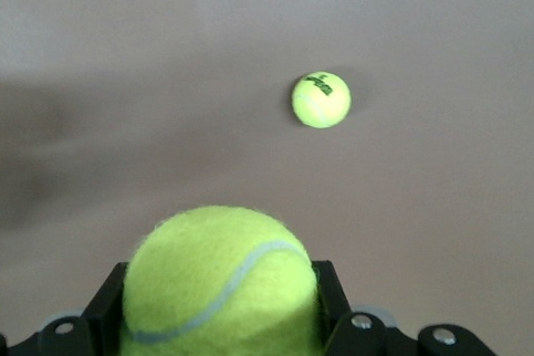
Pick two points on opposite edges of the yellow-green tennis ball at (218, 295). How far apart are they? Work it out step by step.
Physical size ~ 5.6 cm
Edges: (123, 295), (316, 295)
Size in pixels = 316 - 123 = 193 px
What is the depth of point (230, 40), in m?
0.533
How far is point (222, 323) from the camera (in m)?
0.108
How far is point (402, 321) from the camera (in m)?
0.643
